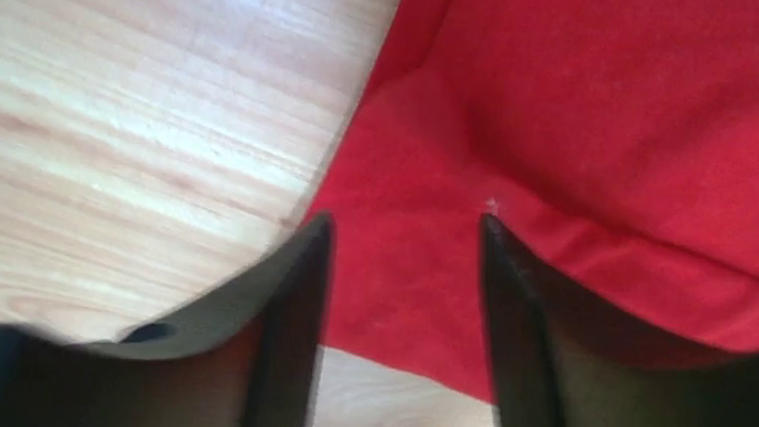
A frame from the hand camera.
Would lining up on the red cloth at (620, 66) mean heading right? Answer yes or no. Yes.
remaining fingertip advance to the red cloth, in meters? 0.055 m.
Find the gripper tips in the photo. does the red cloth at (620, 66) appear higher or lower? Higher.
